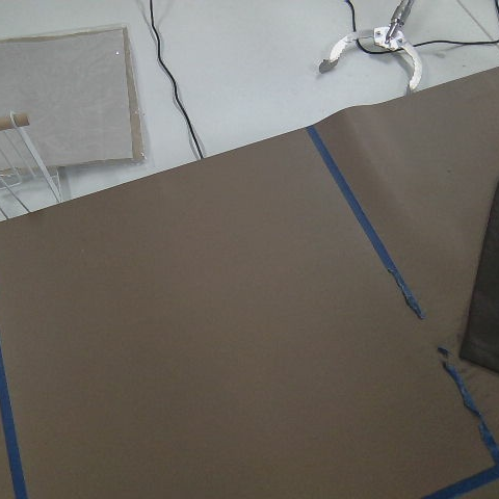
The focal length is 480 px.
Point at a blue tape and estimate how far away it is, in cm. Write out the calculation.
Pixel: (335, 172)
Opposite edges: (308, 126), (421, 318)
Apparent size = √((421 - 308)² + (318 - 126)²) = 223 px
True size ≈ 25.4 cm
Depth = focal length · true size / apparent size = 480 · 25.4 / 223 = 54.7 cm
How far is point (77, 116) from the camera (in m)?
0.719
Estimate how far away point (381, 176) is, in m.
0.550
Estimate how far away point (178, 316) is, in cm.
48.8
